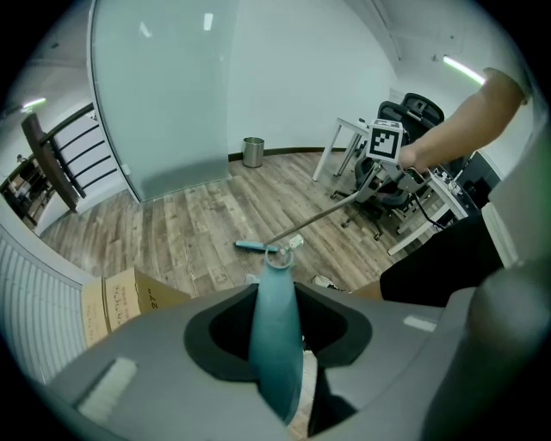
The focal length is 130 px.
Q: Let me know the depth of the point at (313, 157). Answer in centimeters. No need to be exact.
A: 201 cm
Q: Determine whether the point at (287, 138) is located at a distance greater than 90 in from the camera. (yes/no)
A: no
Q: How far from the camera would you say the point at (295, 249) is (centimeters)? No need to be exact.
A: 88 cm
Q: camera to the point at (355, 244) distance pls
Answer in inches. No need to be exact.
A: 39 in
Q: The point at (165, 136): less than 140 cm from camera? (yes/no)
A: yes
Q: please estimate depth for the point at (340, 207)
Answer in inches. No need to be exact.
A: 14 in
